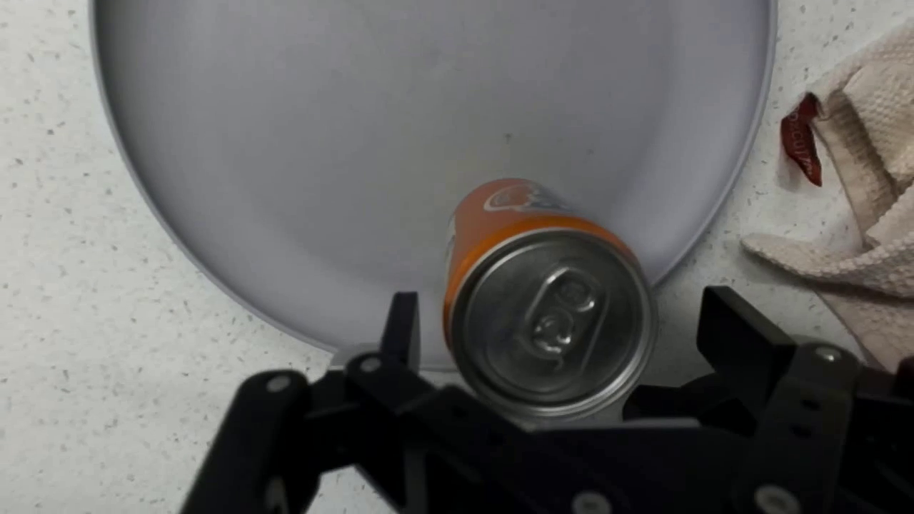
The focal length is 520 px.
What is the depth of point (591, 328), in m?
0.140
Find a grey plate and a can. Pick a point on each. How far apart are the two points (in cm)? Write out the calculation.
Grey plate: pixel (315, 115), depth ≈ 22.1 cm
Can: pixel (550, 308), depth ≈ 13.8 cm
Difference across the image ≈ 11.2 cm
Depth difference = 22.1 - 13.8 = 8.3 cm
Straight-line distance = √(difference across the image² + depth difference²) = √(11.2² + 8.3²) = 13.9 cm
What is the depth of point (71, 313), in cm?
24.2
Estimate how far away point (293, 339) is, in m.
0.247
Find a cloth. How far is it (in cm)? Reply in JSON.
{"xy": [861, 279], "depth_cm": 21.0}
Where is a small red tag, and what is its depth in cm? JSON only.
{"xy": [797, 140], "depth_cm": 22.3}
